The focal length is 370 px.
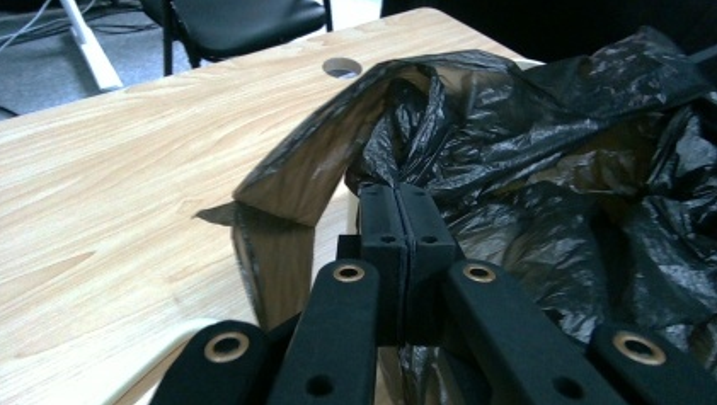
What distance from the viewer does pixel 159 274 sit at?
0.264 meters

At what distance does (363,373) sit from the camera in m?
0.050

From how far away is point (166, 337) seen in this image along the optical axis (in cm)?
23.6

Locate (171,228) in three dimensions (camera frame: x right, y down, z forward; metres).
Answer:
(-0.148, 0.021, 0.290)

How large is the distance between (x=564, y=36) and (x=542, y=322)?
4.506ft

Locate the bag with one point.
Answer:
[549, 169]

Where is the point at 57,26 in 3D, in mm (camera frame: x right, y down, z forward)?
(-1250, -731, 1521)

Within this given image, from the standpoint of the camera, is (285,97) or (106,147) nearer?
(106,147)

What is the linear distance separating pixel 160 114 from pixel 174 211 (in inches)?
5.22

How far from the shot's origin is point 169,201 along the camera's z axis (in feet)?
1.006

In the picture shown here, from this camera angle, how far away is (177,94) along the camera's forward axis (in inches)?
15.70

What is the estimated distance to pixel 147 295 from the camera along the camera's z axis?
0.253m

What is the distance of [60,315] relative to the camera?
239 millimetres

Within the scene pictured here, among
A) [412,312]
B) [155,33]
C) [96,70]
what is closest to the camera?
[412,312]

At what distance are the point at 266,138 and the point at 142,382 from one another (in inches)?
9.02

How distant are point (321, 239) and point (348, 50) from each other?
0.307 m

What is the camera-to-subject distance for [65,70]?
138.9 centimetres

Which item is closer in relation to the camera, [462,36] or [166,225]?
[166,225]
